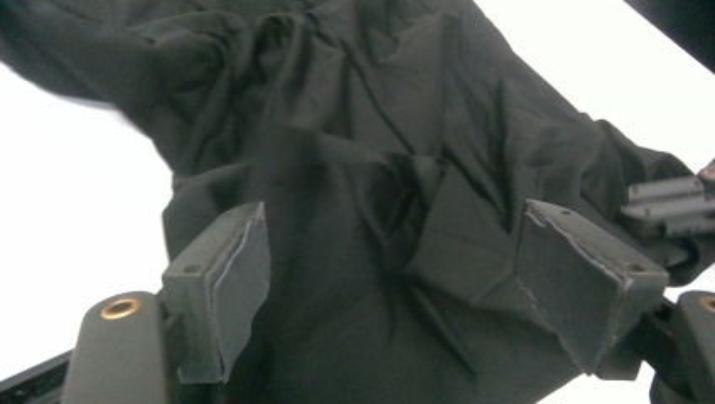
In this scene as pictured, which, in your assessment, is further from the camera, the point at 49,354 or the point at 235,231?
the point at 49,354

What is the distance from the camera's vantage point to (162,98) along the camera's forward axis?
14.7cm

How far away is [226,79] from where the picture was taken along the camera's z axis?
152 mm

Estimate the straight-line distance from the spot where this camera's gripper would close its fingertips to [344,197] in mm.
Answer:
29

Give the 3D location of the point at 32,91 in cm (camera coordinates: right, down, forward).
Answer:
(-13.7, -4.7, 15.4)

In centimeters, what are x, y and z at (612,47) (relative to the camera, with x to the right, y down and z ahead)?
(23.5, -14.2, 33.4)

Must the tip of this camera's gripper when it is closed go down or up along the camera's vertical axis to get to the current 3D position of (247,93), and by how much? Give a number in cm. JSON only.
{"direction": "up", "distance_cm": 5.5}

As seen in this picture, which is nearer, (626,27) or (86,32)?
(86,32)

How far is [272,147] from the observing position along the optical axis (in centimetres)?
12.7

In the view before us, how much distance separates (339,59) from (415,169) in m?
0.071

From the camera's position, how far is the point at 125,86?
140 millimetres

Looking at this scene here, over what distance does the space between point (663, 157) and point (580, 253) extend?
19.2cm

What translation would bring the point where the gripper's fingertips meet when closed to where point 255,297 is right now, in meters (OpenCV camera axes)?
(-0.033, 0.015, -0.028)

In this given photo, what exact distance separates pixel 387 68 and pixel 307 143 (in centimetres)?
9.0

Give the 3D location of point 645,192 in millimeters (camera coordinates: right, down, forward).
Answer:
(153, -5, 193)

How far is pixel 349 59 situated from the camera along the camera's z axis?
0.186 metres

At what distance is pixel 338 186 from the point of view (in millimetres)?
136

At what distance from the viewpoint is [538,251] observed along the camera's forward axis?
0.085m

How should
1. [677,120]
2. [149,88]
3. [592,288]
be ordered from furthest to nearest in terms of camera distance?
[677,120] > [149,88] > [592,288]

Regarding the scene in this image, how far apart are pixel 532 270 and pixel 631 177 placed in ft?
0.538

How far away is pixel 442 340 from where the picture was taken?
0.476ft

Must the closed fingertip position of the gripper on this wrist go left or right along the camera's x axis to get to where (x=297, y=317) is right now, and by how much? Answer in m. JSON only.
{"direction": "left", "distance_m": 0.031}

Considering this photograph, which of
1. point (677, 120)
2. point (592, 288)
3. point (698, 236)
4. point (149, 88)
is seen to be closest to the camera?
point (592, 288)

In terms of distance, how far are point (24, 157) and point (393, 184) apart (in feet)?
0.472

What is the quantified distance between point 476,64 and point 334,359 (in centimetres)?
18.9

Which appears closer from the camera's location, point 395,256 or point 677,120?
point 395,256

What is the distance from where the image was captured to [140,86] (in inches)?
5.58
